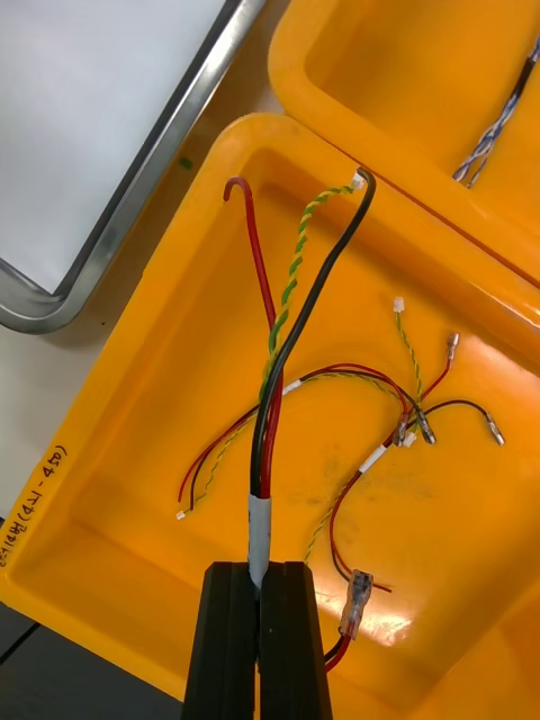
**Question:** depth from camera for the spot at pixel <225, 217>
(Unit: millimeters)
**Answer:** 222 mm

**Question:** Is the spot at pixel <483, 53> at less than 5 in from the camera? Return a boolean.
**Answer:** False

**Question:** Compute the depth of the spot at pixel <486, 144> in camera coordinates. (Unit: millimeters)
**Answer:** 242 mm

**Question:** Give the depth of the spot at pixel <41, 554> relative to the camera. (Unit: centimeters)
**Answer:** 27.8 cm

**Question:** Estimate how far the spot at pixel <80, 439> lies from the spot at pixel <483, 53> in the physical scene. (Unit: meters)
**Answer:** 0.297 m

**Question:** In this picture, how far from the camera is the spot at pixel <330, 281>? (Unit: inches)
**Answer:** 10.6 in

